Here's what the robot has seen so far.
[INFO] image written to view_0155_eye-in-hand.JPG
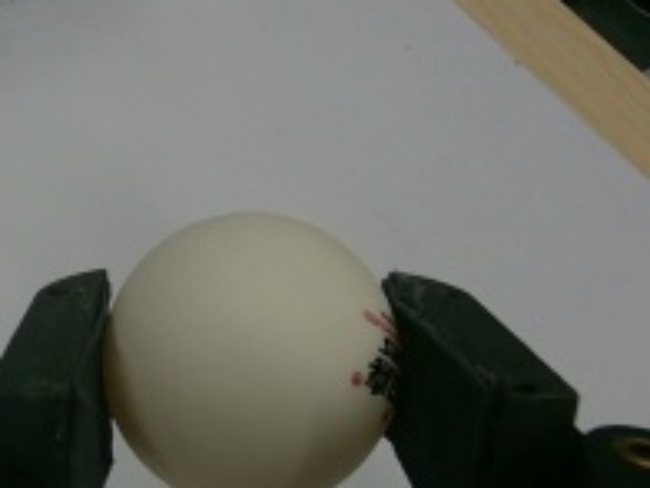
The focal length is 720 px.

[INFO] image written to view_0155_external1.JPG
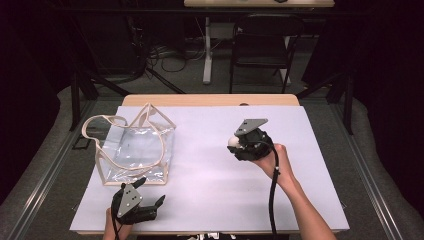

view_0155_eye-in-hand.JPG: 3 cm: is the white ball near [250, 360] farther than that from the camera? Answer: yes
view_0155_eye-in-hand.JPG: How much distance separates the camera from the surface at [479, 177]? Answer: 34.2 cm
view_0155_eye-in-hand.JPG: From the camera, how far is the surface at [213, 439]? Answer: 8.2 cm
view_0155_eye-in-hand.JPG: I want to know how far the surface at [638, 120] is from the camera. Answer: 43.4 cm
